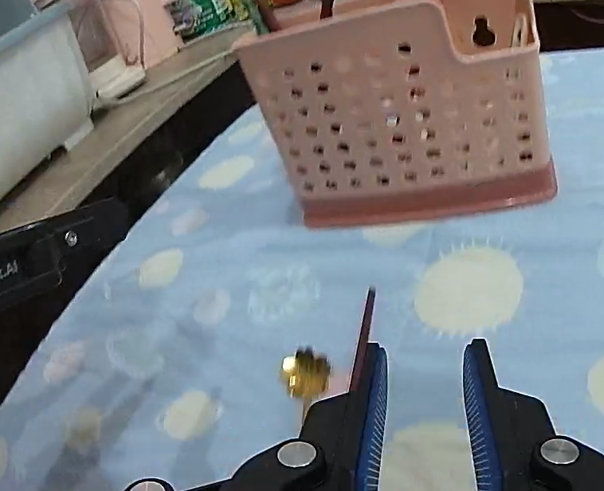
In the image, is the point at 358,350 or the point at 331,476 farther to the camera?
the point at 358,350

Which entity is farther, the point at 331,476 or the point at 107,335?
the point at 107,335

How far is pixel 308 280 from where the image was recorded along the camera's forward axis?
1.057 ft

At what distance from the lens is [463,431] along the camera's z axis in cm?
19.9

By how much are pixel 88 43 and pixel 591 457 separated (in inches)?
36.61

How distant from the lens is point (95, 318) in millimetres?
391

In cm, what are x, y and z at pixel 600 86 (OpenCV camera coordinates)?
(26.9, -15.1, 37.9)

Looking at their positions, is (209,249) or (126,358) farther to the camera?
(209,249)

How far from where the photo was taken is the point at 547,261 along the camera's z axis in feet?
0.819

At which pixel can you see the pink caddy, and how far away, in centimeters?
(404, 117), 28.4 centimeters

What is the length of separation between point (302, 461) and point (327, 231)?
282mm

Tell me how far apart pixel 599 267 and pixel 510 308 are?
2.20 inches

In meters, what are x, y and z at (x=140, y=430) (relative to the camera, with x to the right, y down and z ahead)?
(-0.103, 0.110, 0.276)

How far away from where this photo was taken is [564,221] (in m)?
0.266

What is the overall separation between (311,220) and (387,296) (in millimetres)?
111

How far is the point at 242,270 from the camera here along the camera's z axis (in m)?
0.359

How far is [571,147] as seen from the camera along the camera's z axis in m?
0.322

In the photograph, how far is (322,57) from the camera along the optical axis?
27.6cm
